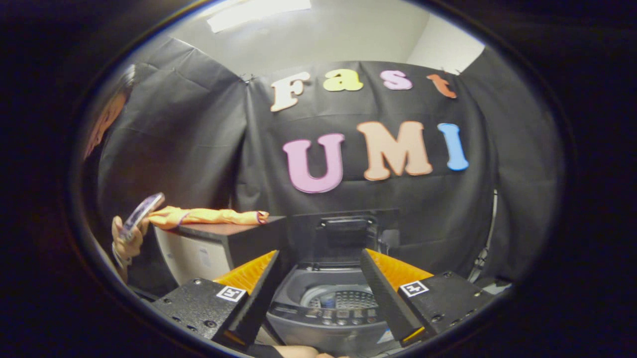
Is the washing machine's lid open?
Yes, it's open.
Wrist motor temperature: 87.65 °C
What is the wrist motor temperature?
The wrist motor temperature is 87.65 °C.
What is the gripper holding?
The gripper isn't holding anything.
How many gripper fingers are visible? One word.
Two
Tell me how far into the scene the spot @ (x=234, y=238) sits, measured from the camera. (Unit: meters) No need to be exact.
0.24 meters
